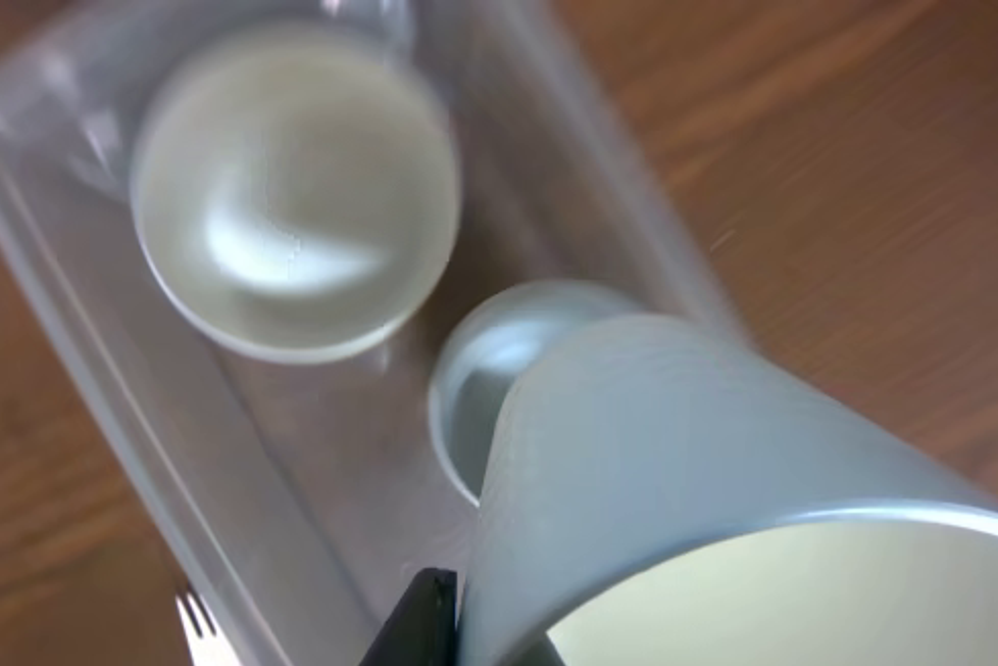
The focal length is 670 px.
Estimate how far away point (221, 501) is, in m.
0.302
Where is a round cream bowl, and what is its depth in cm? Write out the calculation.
Pixel: (294, 195)
Endpoints: (131, 194), (460, 194)
Size in pixels = 460 − 131 = 329 px
True size ≈ 11.9 cm
Distance from the camera = focal length × true size ÷ size in pixels = 670 × 11.9 ÷ 329 = 24.2 cm
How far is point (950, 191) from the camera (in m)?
0.312
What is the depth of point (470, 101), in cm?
30.6
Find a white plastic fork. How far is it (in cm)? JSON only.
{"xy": [215, 664], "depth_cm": 30.0}
